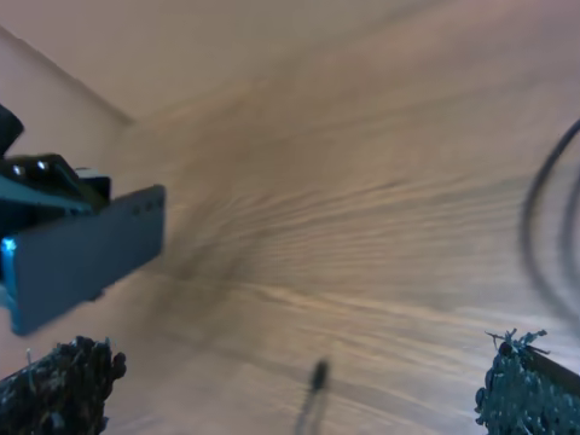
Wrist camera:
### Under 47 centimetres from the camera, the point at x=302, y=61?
no

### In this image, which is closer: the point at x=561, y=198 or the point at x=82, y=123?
point at x=561, y=198

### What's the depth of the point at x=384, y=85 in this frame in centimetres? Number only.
45.3

